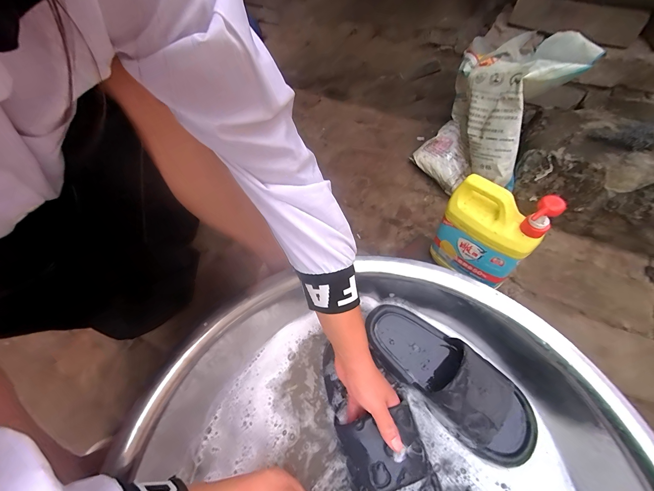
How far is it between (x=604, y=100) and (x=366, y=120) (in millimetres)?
597

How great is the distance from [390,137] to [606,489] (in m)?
0.850

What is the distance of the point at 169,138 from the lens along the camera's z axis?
0.256 metres

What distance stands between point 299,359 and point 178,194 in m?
0.319

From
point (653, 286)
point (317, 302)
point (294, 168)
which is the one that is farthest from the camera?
point (653, 286)

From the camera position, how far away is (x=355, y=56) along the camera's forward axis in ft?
3.909

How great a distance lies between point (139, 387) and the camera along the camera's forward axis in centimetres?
51.9

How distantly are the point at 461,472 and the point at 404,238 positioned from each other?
0.437 metres

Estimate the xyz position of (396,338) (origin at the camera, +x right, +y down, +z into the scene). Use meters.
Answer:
(0.112, 0.150, 0.458)

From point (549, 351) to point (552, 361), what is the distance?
0.043 ft

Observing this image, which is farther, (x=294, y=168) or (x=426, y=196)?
(x=426, y=196)

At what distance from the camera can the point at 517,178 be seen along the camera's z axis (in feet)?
1.961

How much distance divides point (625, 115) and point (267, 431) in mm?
921

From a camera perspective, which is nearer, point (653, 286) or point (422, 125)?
point (653, 286)

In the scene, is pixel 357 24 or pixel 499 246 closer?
pixel 499 246

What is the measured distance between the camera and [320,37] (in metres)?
1.222

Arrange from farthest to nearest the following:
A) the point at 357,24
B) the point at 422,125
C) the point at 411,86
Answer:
the point at 357,24
the point at 411,86
the point at 422,125

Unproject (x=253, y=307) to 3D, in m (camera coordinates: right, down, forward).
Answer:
(-0.115, 0.098, 0.445)

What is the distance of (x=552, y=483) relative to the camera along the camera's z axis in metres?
0.361

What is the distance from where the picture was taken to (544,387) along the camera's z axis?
1.338 ft

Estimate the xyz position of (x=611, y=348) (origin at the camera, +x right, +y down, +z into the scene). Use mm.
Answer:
(514, 186, 512)

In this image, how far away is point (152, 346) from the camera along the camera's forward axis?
560mm

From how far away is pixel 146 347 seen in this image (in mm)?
558
